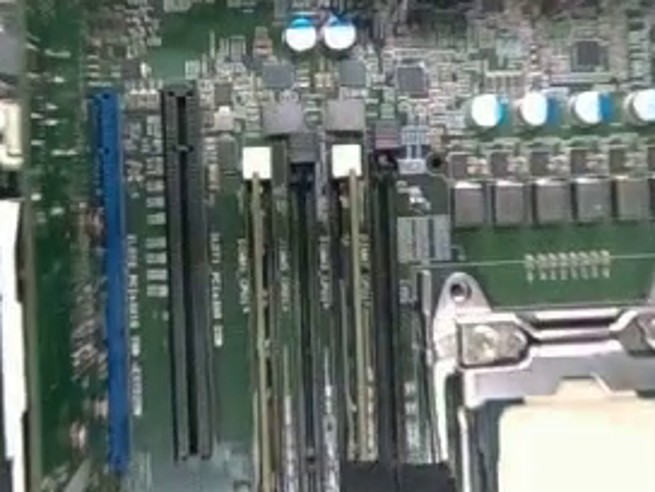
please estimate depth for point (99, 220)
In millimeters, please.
223 millimetres.

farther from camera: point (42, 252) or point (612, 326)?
Point (612, 326).

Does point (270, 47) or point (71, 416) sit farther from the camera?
Point (270, 47).

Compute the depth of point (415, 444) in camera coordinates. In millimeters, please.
244 millimetres.

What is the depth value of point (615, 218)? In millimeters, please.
241 millimetres.

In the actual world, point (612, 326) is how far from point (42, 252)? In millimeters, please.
141 millimetres.

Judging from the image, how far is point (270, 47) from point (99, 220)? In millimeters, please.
60 millimetres.

